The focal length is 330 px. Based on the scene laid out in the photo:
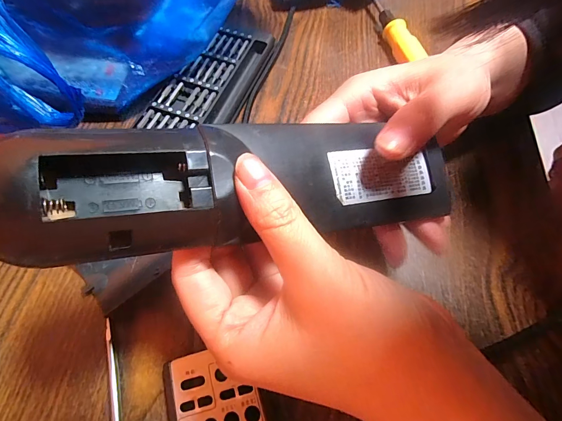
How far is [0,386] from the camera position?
6.11 inches

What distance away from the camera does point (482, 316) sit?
0.684 ft

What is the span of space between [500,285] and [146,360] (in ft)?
0.700

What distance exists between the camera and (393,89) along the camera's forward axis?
0.553ft

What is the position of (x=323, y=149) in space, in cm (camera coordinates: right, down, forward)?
(1.8, -2.7, 14.7)

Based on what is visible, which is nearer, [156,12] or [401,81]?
[401,81]

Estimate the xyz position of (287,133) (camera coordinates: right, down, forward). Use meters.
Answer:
(0.002, -0.033, 0.144)

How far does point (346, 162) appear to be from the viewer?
15.1 centimetres

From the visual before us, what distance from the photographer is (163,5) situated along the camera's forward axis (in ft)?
0.778

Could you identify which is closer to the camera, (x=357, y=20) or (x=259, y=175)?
(x=259, y=175)

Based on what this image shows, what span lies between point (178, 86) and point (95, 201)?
0.174 m

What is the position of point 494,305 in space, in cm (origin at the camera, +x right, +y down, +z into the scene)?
(12.6, 5.7, 21.2)

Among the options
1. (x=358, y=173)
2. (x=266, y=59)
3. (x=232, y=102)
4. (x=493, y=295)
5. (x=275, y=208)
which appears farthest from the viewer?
(x=266, y=59)

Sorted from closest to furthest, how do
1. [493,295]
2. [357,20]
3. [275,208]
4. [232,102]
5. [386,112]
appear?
[275,208] < [386,112] < [493,295] < [232,102] < [357,20]

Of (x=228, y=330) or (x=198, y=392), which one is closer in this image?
(x=228, y=330)

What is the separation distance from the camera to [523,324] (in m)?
0.207

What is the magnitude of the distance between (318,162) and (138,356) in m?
0.137

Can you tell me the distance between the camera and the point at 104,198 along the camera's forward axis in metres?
0.110

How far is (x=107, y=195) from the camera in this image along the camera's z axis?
0.110 meters

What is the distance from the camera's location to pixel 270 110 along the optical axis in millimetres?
271

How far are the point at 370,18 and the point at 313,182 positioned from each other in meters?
0.283

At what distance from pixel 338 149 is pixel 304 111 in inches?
5.31

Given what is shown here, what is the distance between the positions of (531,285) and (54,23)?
34.7 centimetres
